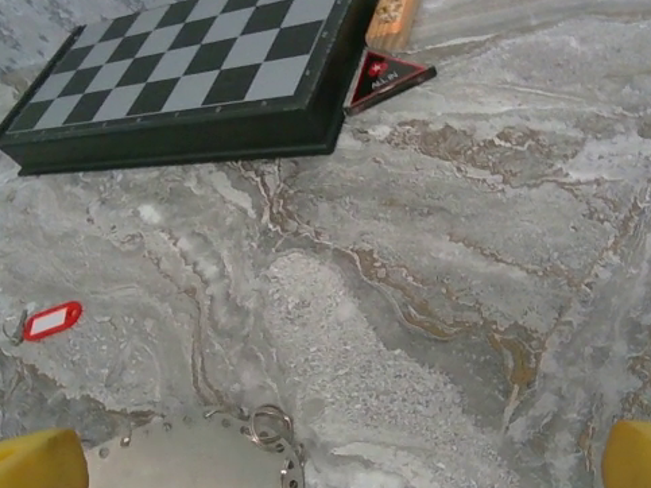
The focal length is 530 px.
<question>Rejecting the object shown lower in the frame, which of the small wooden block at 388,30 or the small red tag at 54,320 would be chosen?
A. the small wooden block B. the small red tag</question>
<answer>A</answer>
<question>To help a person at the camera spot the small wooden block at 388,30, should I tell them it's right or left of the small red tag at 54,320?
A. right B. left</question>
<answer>A</answer>
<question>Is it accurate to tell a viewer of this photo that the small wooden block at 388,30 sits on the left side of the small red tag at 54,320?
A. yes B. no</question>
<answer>B</answer>
